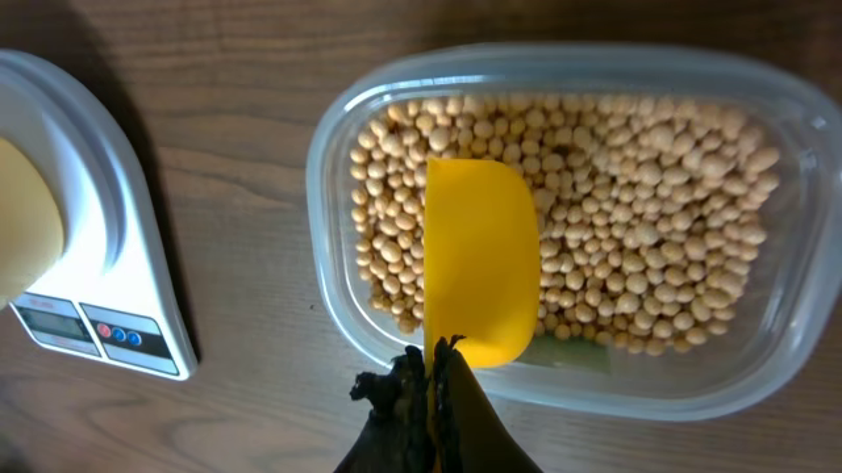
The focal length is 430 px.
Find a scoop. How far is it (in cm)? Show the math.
Location: (480, 221)
Endpoints: (482, 160), (482, 367)
Size in pixels = 367 - 160 = 207 px
Real size ≈ 5.9 cm
Distance = focal length * real size / size in pixels = 430 * 5.9 / 207 = 12.3 cm
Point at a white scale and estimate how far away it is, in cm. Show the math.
Location: (98, 313)
Endpoints: (24, 54), (113, 364)
Size in pixels = sqrt((113 - 24)^2 + (364 - 54)^2) = 323 px
Real size ≈ 21.7 cm
Distance = focal length * real size / size in pixels = 430 * 21.7 / 323 = 28.9 cm
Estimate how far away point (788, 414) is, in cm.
20.9
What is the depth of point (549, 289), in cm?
16.8
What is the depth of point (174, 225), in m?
0.272
